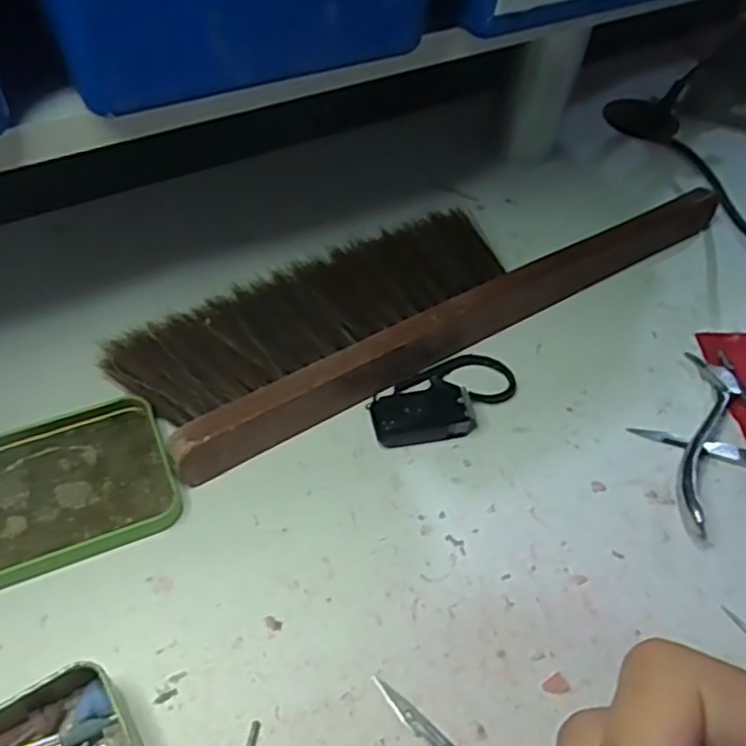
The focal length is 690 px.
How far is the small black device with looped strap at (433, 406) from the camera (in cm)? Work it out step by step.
Edge pixels: (376, 438), (510, 370)
Real size parallel to the image plane ≈ 7.3 cm
Size in the image = √((510 − 376)² + (438 − 370)²) = 150 px
Depth = focal length × real size / size in the image = 690 × 7.3 / 150 = 33.6 cm
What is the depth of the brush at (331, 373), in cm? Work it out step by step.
Edge pixels: (172, 455), (707, 188)
Real size parallel to the image plane ≈ 33.3 cm
Size in the image = √((707 − 172)² + (455 − 188)²) = 598 px
Depth = focal length × real size / size in the image = 690 × 33.3 / 598 = 38.4 cm
